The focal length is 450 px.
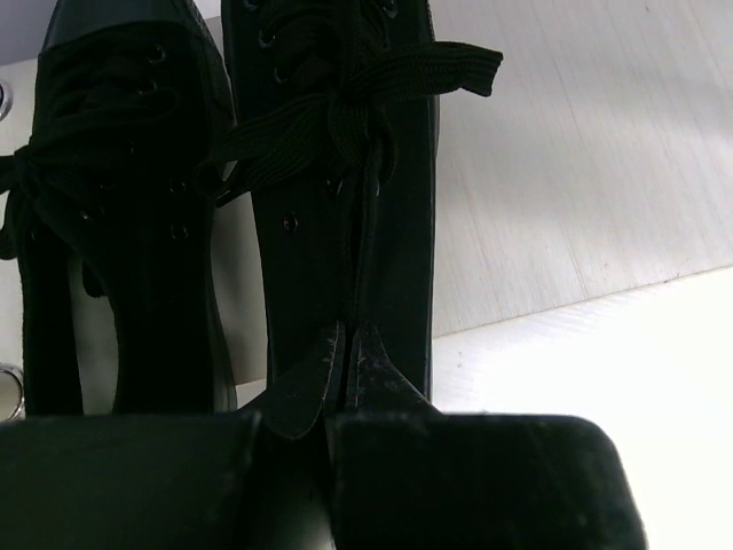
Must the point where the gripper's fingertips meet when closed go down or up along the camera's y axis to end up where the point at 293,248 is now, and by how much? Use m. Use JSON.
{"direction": "up", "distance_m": 0.028}

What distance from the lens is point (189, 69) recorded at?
0.198m

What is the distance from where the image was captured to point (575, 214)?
0.212m

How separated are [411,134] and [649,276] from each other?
136 millimetres

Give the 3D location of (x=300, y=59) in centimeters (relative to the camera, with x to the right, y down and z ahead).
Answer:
(-2.3, -7.4, 14.9)

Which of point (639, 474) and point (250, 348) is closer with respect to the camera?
point (250, 348)

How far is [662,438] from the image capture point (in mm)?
250

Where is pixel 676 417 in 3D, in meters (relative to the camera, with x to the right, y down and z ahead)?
(0.173, 0.077, 0.249)

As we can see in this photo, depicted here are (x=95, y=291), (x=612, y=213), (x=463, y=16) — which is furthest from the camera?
(x=463, y=16)

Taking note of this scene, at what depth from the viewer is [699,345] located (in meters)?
0.219

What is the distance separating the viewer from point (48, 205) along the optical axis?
139 millimetres

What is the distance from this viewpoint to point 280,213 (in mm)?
153

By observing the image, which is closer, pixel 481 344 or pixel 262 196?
pixel 262 196

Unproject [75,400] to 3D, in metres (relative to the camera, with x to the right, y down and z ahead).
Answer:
(-0.113, 0.046, 0.170)

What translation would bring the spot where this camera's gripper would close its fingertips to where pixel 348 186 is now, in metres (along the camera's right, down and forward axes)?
(-0.001, -0.047, -0.003)

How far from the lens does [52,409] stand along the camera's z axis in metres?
0.164

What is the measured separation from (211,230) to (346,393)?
137mm

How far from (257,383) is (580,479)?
189 mm

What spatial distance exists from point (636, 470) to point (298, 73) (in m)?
0.265

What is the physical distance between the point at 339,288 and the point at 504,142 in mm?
127

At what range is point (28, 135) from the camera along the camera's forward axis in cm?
23.8

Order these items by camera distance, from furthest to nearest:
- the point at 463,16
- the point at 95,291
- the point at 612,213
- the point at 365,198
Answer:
the point at 463,16, the point at 612,213, the point at 95,291, the point at 365,198

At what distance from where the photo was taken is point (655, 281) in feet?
0.668

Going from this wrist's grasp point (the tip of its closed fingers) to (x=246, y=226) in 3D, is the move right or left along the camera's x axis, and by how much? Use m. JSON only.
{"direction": "left", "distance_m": 0.054}

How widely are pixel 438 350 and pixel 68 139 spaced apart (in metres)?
0.163

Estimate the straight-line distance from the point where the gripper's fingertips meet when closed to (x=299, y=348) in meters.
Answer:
0.020

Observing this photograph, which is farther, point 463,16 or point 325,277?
point 463,16
